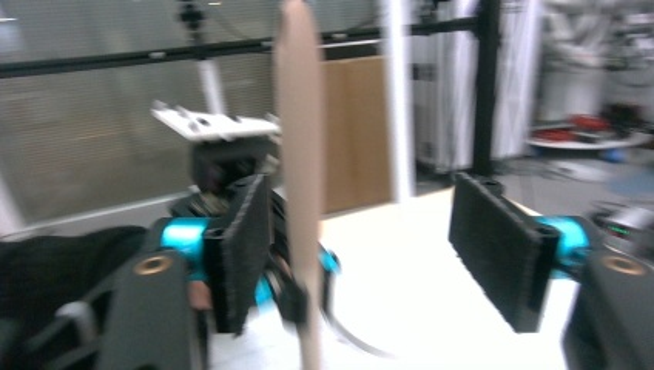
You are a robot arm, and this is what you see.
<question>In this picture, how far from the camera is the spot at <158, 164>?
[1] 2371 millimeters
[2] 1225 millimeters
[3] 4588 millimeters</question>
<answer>[1] 2371 millimeters</answer>
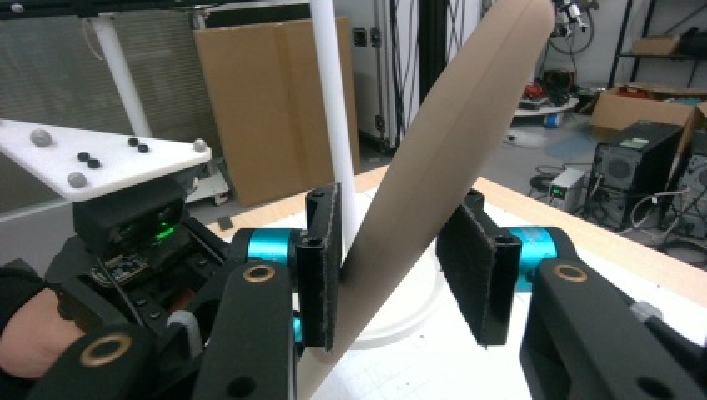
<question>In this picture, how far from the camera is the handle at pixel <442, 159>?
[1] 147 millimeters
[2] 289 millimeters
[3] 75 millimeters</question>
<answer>[3] 75 millimeters</answer>
